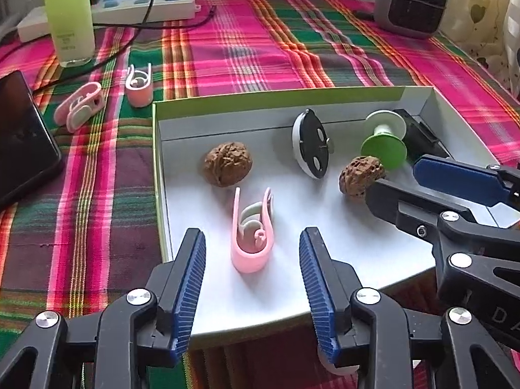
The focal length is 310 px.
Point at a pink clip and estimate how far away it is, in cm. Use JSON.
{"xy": [252, 232], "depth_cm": 16.5}
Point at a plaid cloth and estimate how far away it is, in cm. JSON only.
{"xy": [35, 255], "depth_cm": 14.9}
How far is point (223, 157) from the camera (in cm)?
18.1
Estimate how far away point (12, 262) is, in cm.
14.2
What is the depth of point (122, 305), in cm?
7.3
